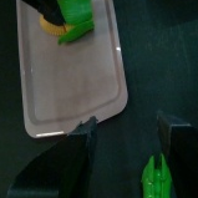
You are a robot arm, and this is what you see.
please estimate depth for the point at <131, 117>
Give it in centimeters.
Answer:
That's 28.6 cm.
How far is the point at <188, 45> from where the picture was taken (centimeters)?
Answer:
That's 28.6 cm.
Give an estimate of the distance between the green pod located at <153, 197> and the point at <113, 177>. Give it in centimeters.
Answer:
Somewhere around 6.0 cm.
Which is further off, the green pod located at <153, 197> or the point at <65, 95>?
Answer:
The point at <65, 95> is farther.
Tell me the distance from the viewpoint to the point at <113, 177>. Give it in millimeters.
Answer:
About 276 mm.
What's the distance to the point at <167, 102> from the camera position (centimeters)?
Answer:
Close to 27.8 cm.
